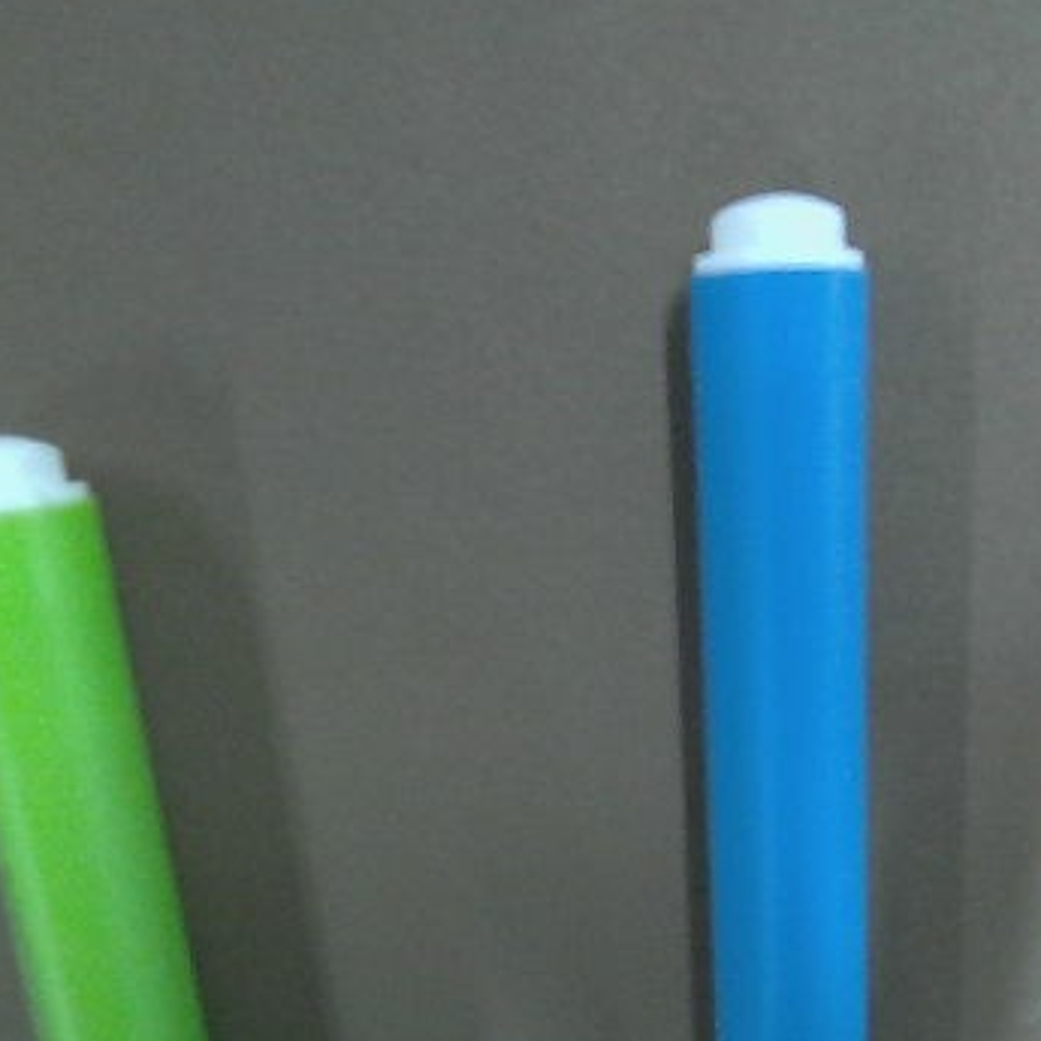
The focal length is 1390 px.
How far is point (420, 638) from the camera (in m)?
0.138
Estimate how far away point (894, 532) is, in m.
0.139
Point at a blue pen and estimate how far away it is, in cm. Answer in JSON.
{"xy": [783, 279], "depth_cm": 11.9}
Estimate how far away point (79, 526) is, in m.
0.125
